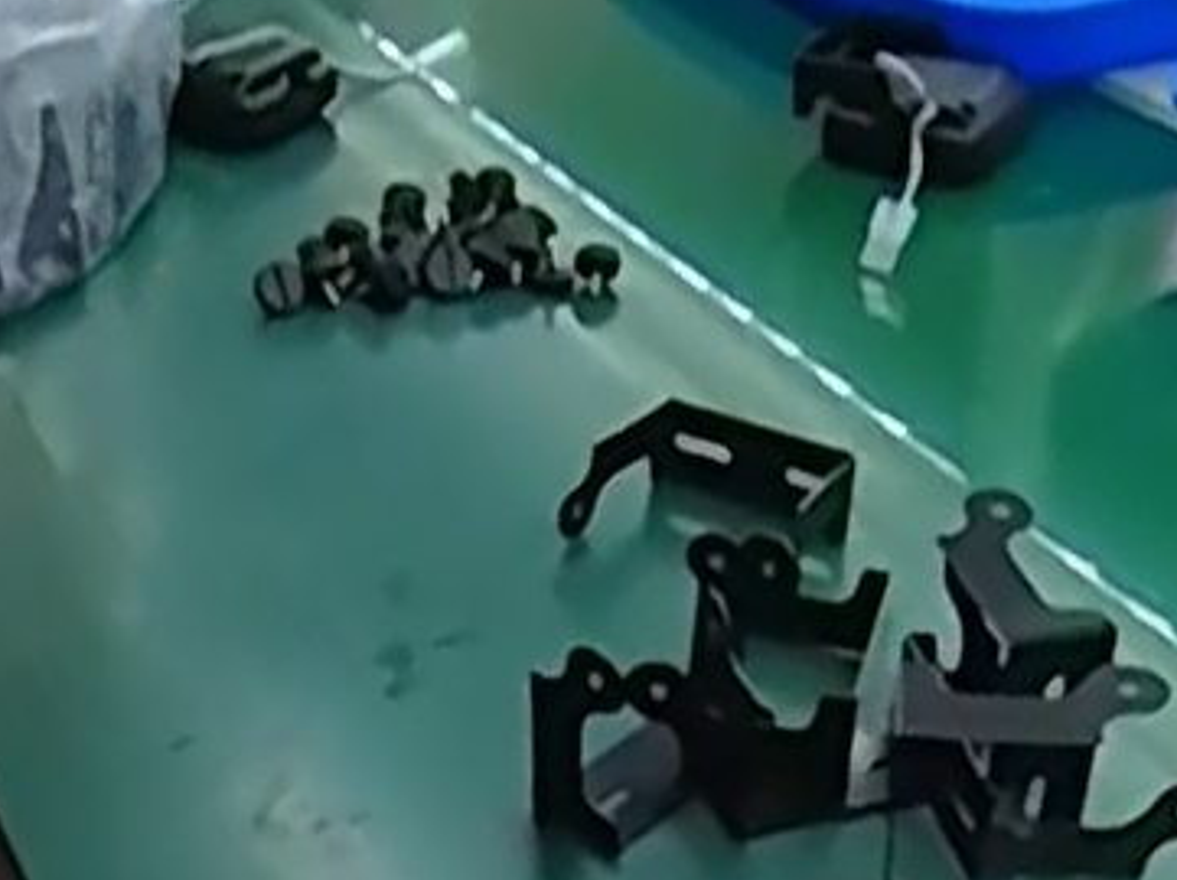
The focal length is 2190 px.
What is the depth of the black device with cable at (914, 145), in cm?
82.6
